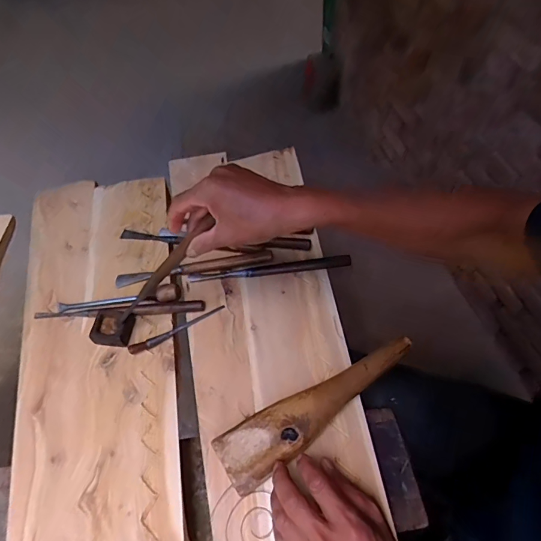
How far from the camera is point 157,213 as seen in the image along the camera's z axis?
2.279 ft

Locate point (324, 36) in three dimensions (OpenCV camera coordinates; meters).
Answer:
(0.296, -1.273, 2.077)

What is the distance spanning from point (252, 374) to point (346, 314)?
0.92 metres

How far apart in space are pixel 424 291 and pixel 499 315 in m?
0.23

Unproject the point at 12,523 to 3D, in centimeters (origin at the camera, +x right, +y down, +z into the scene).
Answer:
(-29.4, 28.9, 43.4)

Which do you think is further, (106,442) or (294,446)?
(106,442)

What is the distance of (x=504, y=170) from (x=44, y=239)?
3.749 ft

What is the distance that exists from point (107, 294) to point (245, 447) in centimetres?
33.2

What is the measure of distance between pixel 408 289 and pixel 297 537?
1038 mm

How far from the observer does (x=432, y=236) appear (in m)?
0.41

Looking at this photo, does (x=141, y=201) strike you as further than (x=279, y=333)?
Yes

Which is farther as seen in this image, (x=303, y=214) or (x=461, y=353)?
(x=461, y=353)

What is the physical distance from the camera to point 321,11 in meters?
1.81

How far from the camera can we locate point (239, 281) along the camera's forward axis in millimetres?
601

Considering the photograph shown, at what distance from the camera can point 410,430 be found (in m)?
0.57

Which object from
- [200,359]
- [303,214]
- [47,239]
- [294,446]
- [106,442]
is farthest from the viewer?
[47,239]

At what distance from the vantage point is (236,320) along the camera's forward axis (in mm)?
566

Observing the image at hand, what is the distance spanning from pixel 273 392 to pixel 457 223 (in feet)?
1.00

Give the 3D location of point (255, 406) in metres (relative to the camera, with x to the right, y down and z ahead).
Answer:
(-0.020, 0.176, 0.492)

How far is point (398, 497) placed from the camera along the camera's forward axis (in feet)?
1.61

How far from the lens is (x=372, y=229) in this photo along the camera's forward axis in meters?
0.41

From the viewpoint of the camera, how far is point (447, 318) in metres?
1.27

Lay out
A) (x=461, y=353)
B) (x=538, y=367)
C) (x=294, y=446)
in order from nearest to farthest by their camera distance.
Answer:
(x=294, y=446) → (x=538, y=367) → (x=461, y=353)
